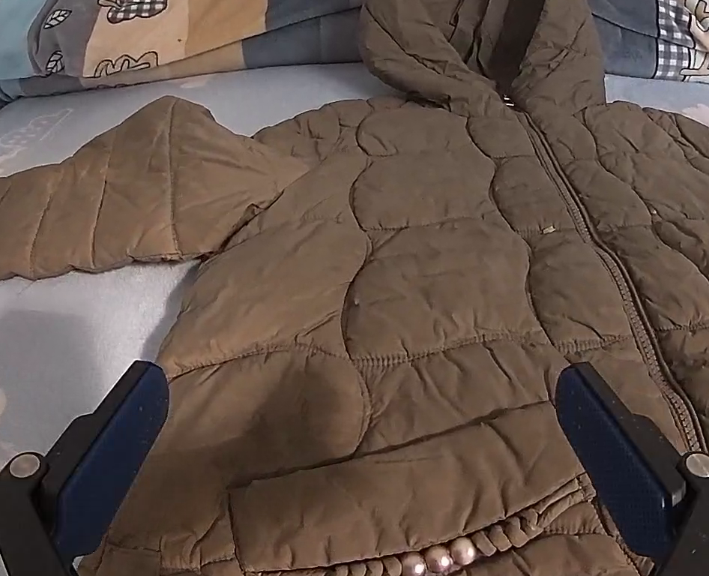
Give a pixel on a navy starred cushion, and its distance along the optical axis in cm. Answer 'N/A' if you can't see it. N/A
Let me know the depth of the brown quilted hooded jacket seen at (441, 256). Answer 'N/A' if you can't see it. That's 25.7cm.
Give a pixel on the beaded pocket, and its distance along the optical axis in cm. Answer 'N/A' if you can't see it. (426, 556), 14.4cm
